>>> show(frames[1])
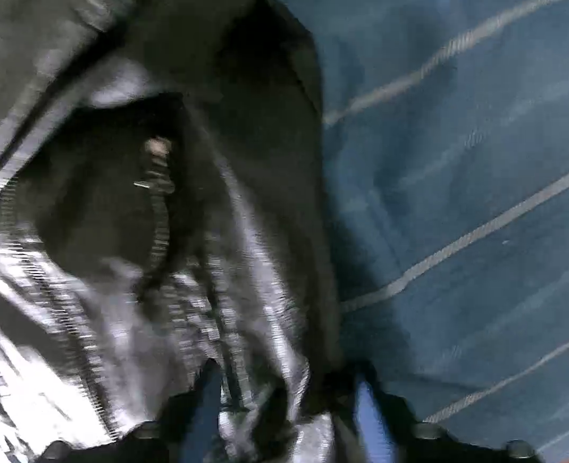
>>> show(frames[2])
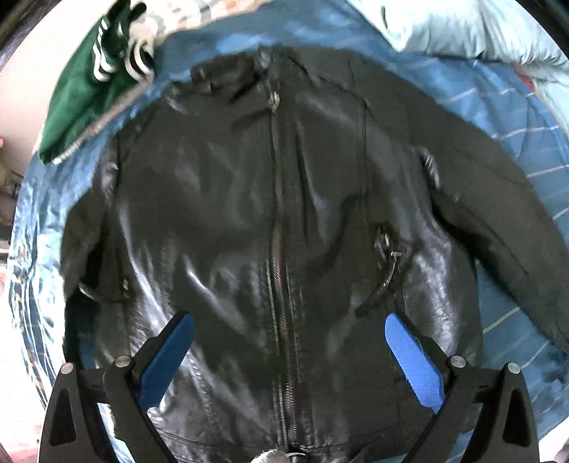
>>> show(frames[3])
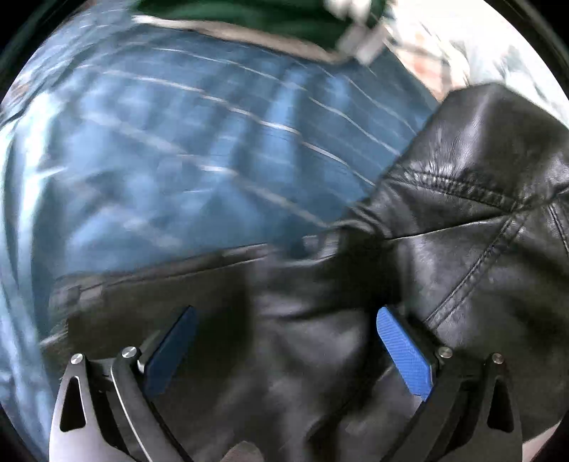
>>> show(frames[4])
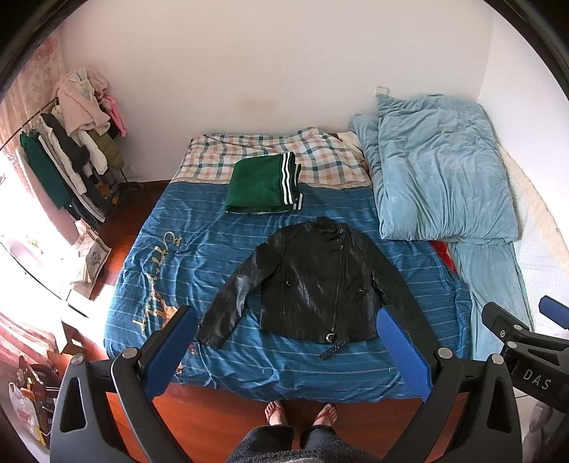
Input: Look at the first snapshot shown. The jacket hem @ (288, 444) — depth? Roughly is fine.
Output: 4 inches
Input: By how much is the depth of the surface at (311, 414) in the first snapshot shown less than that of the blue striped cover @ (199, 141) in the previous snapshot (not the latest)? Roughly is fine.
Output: 2 inches
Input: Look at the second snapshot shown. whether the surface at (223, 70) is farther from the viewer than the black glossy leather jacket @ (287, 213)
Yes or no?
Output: yes
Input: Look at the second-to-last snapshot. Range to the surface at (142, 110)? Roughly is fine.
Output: 5 inches
